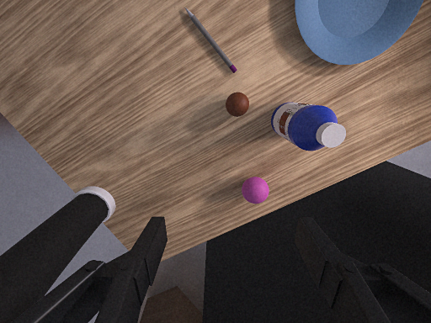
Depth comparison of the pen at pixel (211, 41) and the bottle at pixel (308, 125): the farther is the pen.
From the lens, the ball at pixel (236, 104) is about 323 mm away.
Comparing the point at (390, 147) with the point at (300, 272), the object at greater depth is the point at (300, 272).
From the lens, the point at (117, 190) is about 427 mm away.
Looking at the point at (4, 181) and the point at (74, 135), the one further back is the point at (4, 181).
